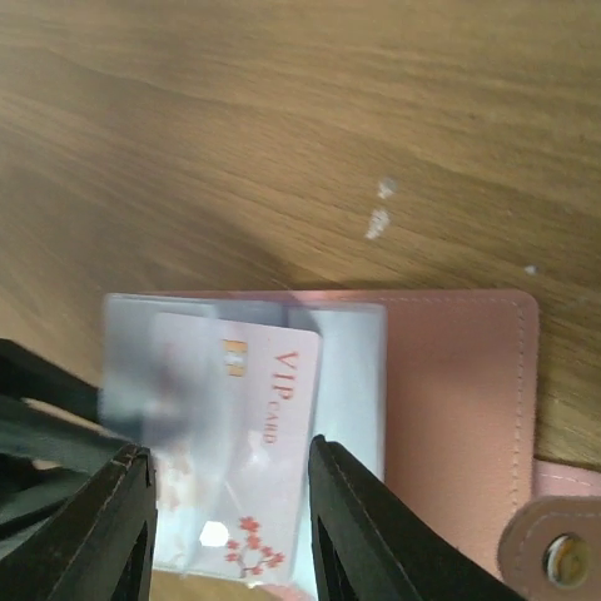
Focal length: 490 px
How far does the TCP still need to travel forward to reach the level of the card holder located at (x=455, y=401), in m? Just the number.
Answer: 0.03
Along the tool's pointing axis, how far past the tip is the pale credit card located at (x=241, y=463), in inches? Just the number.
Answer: 2
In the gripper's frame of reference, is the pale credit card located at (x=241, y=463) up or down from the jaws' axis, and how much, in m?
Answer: 0.04 down
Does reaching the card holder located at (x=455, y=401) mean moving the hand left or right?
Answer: right
